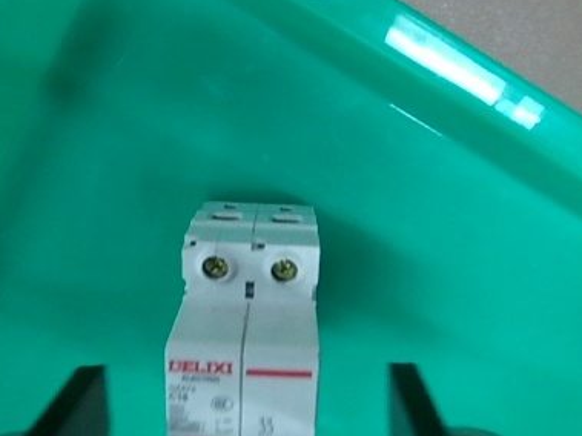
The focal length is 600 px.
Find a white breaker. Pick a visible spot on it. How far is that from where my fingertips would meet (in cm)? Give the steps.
Where the fingertips would meet: pixel (247, 384), depth: about 16.4 cm
White breaker: pixel (248, 352), depth: about 13.2 cm
Forward = object depth - fingertip depth = 13.2 - 16.4 = -3.2 cm
Right of the fingertips: about 0.2 cm
Down from the fingertips: about -1.9 cm
Straight-line distance = sqrt(forward^2 + right^2 + down^2) = sqrt((-3.2)^2 + 0.2^2 + (-1.9)^2) = 3.7 cm
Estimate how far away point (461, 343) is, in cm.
20.2
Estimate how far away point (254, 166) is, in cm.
18.9
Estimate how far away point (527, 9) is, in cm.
17.7
